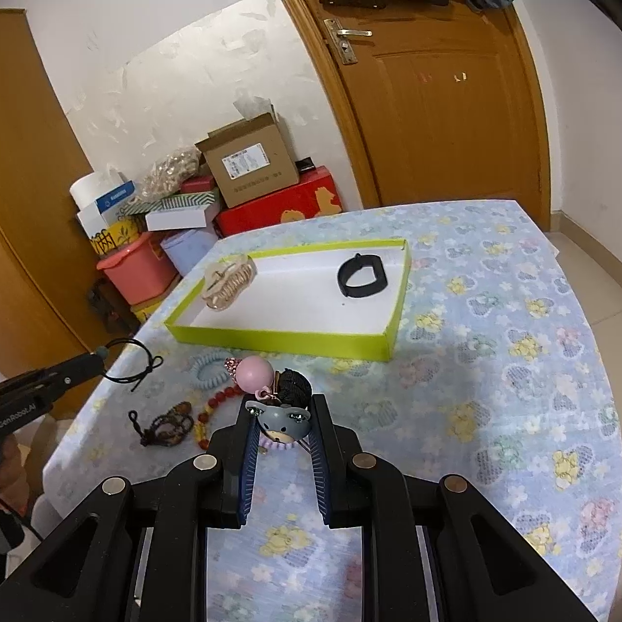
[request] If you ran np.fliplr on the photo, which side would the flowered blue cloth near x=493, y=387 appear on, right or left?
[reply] left
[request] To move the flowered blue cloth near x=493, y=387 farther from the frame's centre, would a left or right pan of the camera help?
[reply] left
